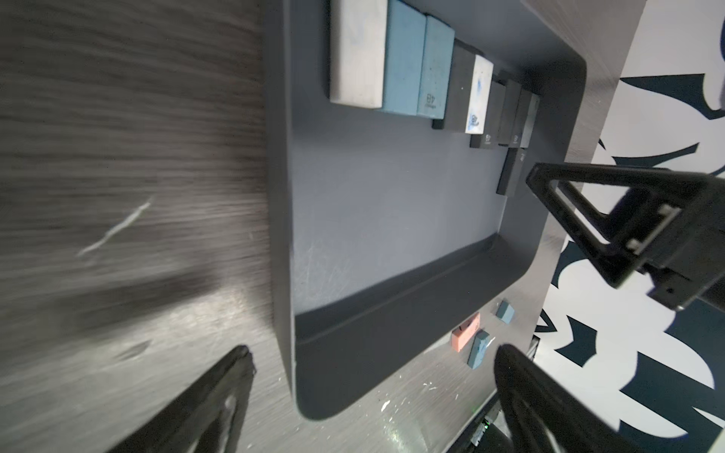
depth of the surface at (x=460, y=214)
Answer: Approx. 221 mm
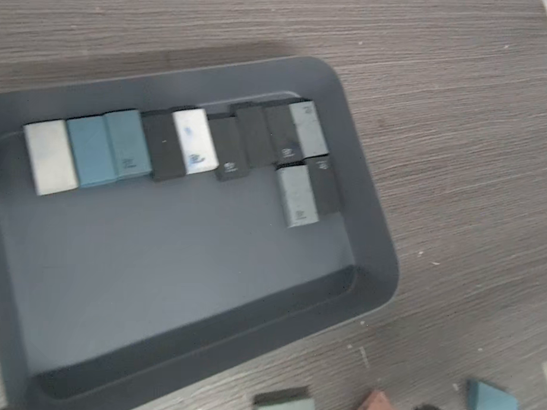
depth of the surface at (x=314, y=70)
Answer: Approx. 329 mm
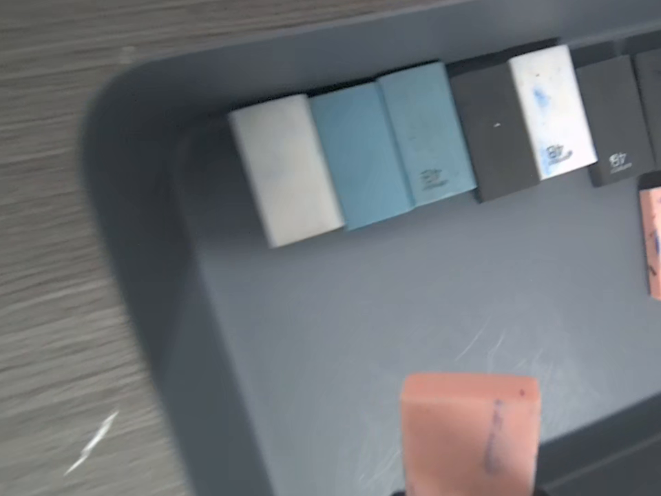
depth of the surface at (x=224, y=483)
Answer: Approx. 161 mm
